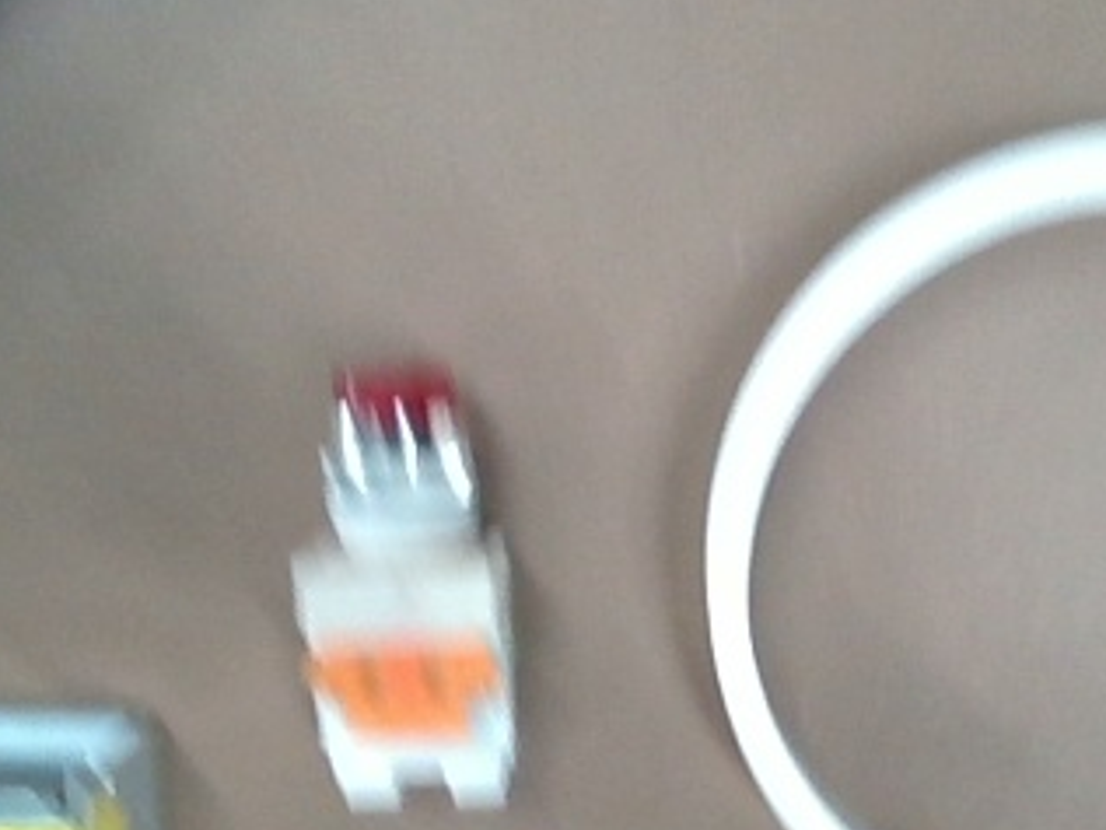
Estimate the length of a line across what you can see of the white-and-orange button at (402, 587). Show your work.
True span ≈ 4.0 cm
Opposite edges: (291, 593), (508, 583)
Apparent span = √((508 − 291)² + (593 − 583)²) = 217 px
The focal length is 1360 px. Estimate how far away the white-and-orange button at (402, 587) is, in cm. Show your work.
Depth = focal length × true span ÷ apparent span = 1360 × 4.0 ÷ 217 = 25.1 cm
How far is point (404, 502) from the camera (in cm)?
24.9
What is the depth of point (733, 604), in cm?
25.3
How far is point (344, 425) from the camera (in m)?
0.249
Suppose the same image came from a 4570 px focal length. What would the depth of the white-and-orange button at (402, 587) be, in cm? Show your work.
Depth = focal length × true span ÷ apparent span = 4570 × 4.0 ÷ 217 = 84.2 cm
